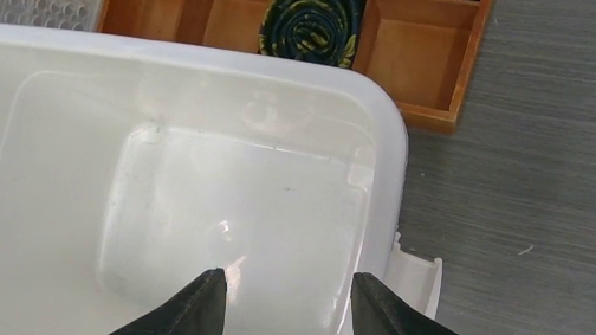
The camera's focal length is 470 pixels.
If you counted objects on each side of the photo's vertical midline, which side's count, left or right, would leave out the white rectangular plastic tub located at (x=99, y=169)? right
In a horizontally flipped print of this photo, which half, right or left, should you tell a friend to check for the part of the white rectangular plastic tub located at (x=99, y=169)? right
